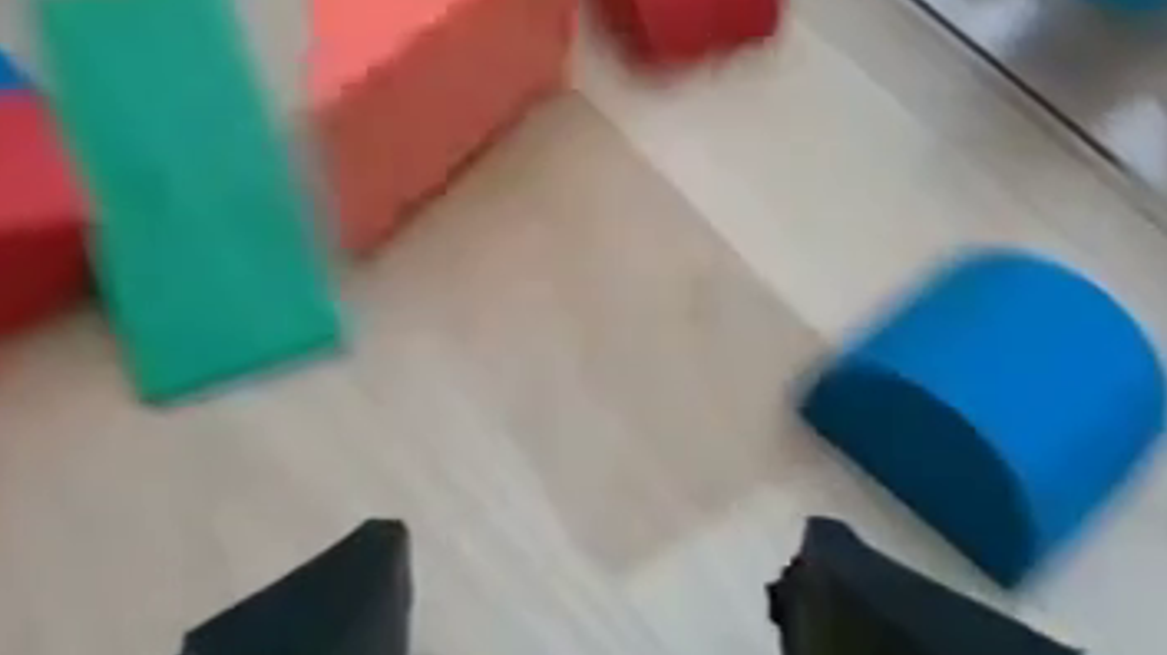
Suppose the cyan block at column 986, row 401 gets flicked horizontally so it crosses the whole picture before leaving. Does it go left or right? Left.
If a robot told to pick up whichever of the green bar or the cyan block at column 986, row 401 is on the left grabbed the wrong one, which did it grab? The cyan block.
Drag the green bar horizontally toward the nearest side edge of the frame. Which of its sides is at the back, right or left? Right.
